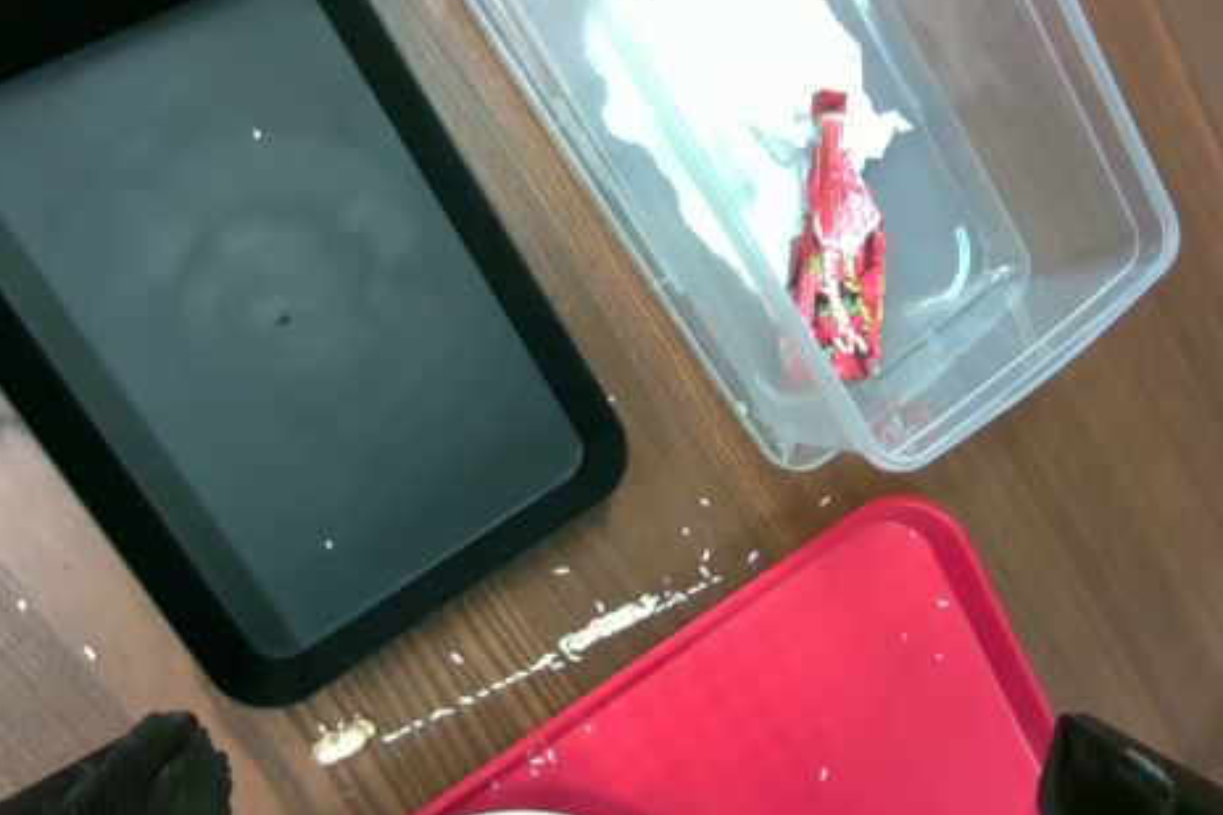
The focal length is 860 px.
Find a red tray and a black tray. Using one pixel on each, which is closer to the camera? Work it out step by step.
Red tray: pixel (805, 753), depth ≈ 43.1 cm
Black tray: pixel (230, 283), depth ≈ 35.2 cm
Depths: 35.2 < 43.1
Answer: black tray
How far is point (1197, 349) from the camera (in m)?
0.509
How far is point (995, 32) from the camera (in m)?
0.396
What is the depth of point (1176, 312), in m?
0.504
